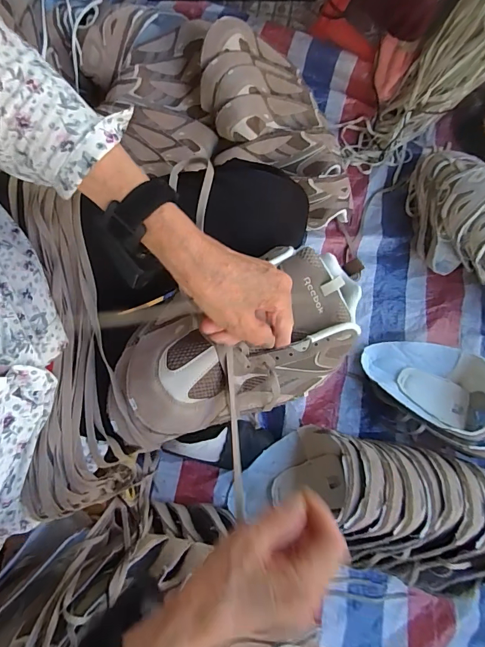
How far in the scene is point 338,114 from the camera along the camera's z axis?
965mm

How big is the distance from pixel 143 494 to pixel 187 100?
748mm

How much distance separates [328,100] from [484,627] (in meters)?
1.19

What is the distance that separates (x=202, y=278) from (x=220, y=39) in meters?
0.60

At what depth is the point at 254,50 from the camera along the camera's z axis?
689 millimetres

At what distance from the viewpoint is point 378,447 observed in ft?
2.44

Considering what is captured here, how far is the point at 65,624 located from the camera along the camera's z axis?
0.48m

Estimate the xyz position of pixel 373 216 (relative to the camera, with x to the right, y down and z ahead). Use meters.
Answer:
(0.302, -0.257, 0.920)

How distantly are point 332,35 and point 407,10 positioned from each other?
273mm

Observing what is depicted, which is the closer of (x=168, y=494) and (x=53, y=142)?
(x=53, y=142)

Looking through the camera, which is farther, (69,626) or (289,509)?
(69,626)

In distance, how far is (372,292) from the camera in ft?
2.96

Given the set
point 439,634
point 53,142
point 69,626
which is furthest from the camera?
point 439,634

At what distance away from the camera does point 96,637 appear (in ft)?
0.96

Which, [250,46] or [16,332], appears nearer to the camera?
[16,332]

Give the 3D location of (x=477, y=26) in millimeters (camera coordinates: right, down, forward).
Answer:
(397, -510, 659)

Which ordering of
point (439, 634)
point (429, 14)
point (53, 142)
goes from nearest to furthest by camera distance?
point (53, 142) → point (429, 14) → point (439, 634)

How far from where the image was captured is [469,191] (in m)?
0.76

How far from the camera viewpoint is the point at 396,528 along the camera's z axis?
651 millimetres

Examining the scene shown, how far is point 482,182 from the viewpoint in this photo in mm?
755

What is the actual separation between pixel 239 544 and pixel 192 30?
0.89 m

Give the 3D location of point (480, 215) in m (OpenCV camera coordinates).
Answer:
(0.447, -0.210, 0.764)

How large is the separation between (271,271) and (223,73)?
0.54 metres
